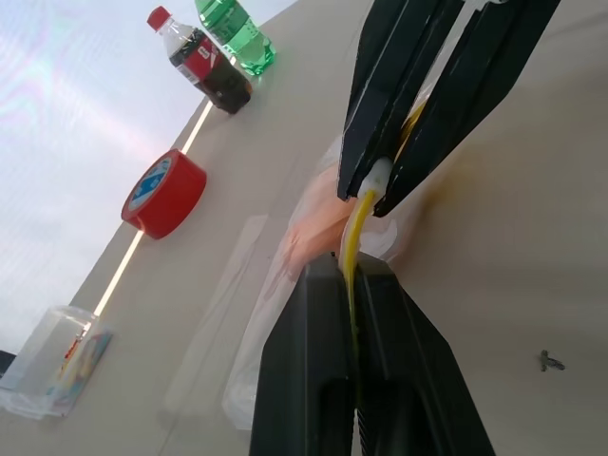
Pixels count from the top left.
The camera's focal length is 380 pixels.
Question: What distance is the surface at (376, 188) from the camera at? Answer in centimetres.
Answer: 8.6cm

Question: What's the distance from my viewpoint to the surface at (32, 108)? Answer in centimetres.
Answer: 67.7cm

Question: How far is the surface at (127, 309) from me, looking through this camera? Answer in centimetres.
Answer: 39.8cm

Question: Please tell me the depth of the surface at (449, 104) as seen from the camera. Answer in centimetres.
Answer: 7.9cm

Question: So how far is the surface at (449, 104) from the surface at (267, 381)? Answer in centimetres.
Answer: 6.6cm

Question: The surface at (61, 129) — depth? Answer in centimetres.
Answer: 70.9cm

Question: i need the depth for the surface at (267, 381)
Answer in centimetres.
Answer: 6.2cm

